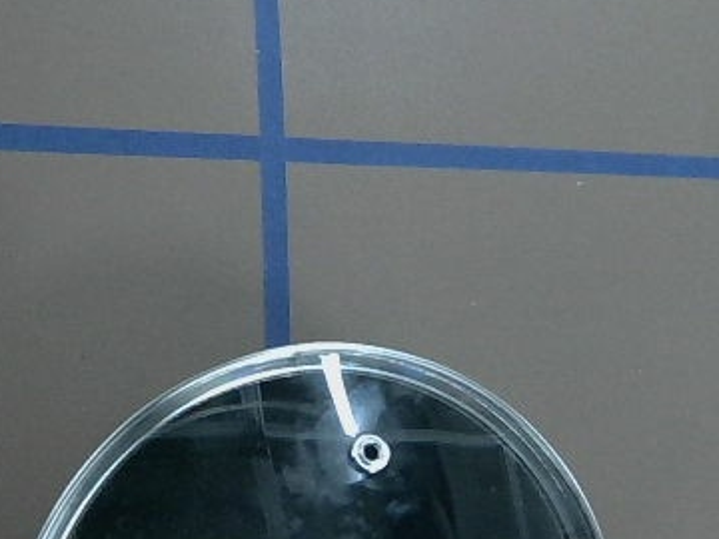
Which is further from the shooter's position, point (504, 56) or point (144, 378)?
point (504, 56)

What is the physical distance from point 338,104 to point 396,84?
2.7 cm

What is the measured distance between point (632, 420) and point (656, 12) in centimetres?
18.3

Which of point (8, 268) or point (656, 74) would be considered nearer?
point (8, 268)

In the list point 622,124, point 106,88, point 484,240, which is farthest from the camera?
point 622,124

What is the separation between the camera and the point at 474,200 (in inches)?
15.22

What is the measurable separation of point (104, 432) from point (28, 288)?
5.8 centimetres

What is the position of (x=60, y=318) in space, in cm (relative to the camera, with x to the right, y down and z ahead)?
(-10.8, 1.8, 32.8)

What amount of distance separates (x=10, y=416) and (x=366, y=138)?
17.3 cm

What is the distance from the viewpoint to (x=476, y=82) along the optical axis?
395mm

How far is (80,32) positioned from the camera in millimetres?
347

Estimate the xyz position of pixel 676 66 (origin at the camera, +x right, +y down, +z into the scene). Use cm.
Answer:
(14.1, -9.0, 42.8)

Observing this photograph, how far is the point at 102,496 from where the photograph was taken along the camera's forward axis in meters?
0.237

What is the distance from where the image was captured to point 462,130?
0.390 metres

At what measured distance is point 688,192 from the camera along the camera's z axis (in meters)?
0.420

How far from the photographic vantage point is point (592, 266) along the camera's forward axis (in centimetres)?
39.9

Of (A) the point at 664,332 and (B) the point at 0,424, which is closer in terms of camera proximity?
(B) the point at 0,424

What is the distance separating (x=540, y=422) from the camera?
14.95 inches

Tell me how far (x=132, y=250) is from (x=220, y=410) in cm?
11.2

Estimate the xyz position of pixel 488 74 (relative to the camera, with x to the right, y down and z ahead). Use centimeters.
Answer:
(5.4, -8.2, 39.7)

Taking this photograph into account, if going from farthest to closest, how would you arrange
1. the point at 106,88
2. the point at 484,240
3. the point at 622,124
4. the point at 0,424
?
the point at 622,124 → the point at 484,240 → the point at 106,88 → the point at 0,424

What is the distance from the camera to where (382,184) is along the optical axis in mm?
375

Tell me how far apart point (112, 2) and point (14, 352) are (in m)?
0.137
